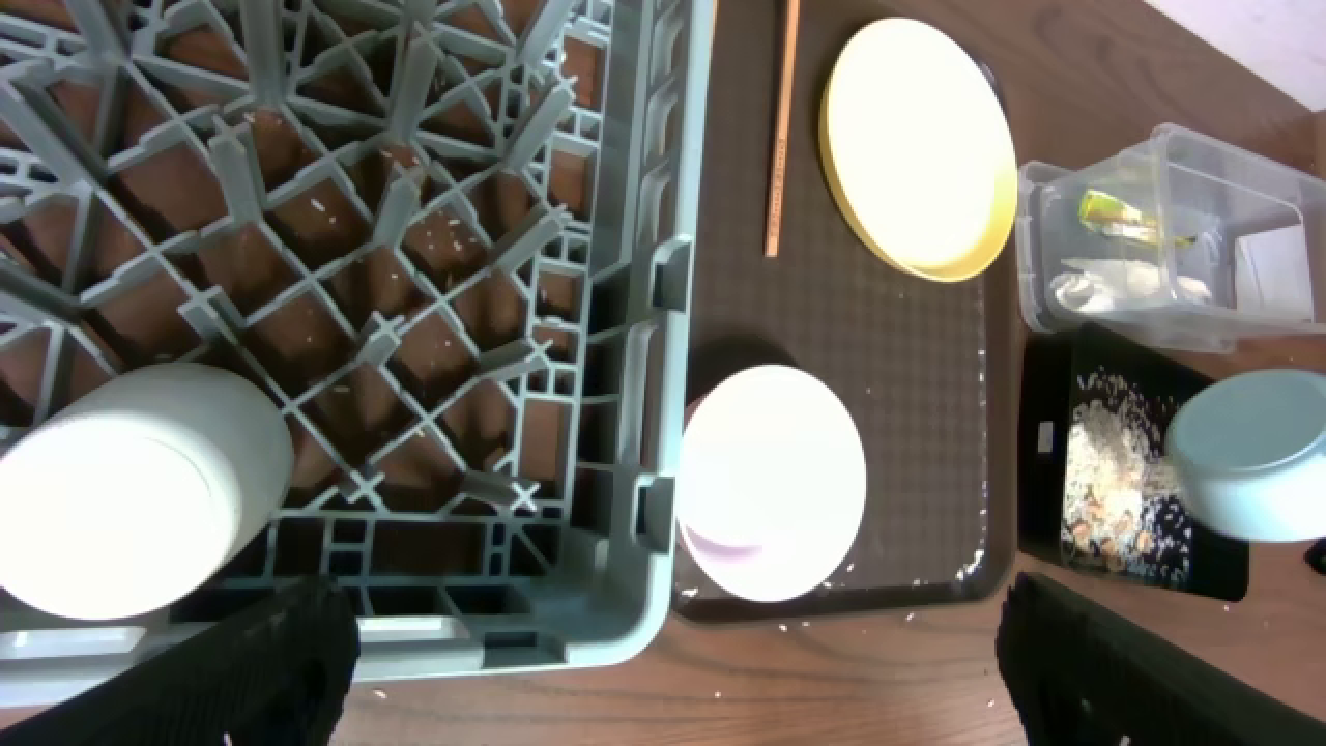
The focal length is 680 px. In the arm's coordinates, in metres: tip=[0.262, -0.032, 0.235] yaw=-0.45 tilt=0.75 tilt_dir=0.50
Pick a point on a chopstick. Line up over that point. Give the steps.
Chopstick: at (771, 235)
Where the gripper would land: (414, 509)
Error right in the picture ≈ 0.198 m
Error up in the picture ≈ 0.161 m
Picture right, in the arm's axes = (cos(yaw), sin(yaw)) = (cos(-0.45), sin(-0.45)) = (0.900, -0.435)
Picture up, in the arm's axes = (-sin(yaw), cos(yaw)) = (0.435, 0.900)
Move = error right × picture right + error up × picture up = 0.198 × (0.900, -0.435) + 0.161 × (0.435, 0.900) = (0.248, 0.059) m
New position = tip + move = (0.262, -0.032) + (0.248, 0.059) = (0.510, 0.027) m
Length of the move = √(0.248² + 0.059²) = 0.255 m
Lined up before the move (within 0.02 m)? 0.255 ≥ 0.02, so no
